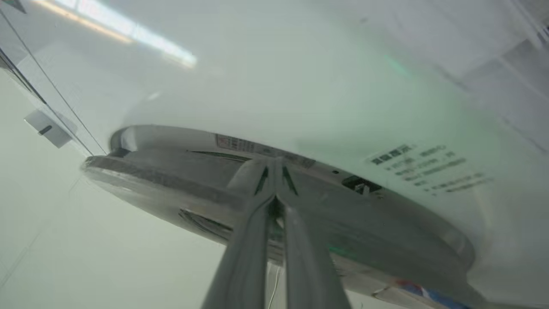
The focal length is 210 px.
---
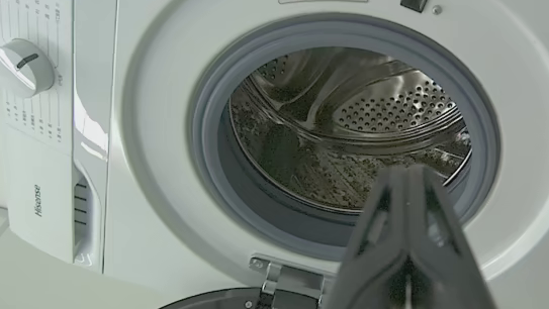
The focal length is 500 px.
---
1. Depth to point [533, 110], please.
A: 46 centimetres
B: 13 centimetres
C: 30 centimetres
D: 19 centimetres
A: 46 centimetres
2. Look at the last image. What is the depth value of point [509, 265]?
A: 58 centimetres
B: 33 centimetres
A: 58 centimetres
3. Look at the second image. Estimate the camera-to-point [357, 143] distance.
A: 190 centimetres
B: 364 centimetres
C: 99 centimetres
C: 99 centimetres
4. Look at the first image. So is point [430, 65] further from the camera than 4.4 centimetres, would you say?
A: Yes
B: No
A: Yes
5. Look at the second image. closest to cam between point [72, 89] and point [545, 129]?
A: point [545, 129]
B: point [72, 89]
A: point [545, 129]
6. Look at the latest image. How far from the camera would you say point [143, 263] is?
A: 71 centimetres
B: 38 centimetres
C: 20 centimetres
A: 71 centimetres
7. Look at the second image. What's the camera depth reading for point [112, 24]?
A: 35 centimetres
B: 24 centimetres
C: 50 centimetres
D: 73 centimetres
C: 50 centimetres
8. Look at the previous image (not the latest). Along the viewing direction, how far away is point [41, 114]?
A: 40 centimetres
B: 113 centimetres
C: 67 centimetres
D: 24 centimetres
D: 24 centimetres
